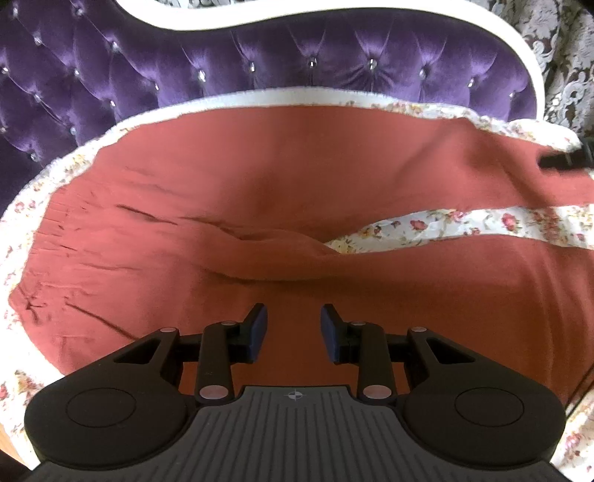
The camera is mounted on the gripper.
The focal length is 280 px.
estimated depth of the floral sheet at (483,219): 24.4 cm
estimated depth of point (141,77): 39.7 cm
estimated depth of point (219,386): 6.3 cm
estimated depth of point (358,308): 19.9 cm
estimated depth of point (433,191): 26.4 cm
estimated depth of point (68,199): 28.1 cm
